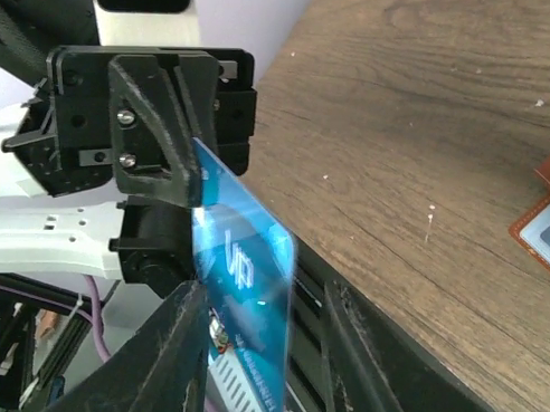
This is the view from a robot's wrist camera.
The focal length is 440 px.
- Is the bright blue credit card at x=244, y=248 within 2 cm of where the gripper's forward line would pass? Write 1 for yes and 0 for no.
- 1
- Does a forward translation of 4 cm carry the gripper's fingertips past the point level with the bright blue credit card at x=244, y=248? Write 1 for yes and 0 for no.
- 1
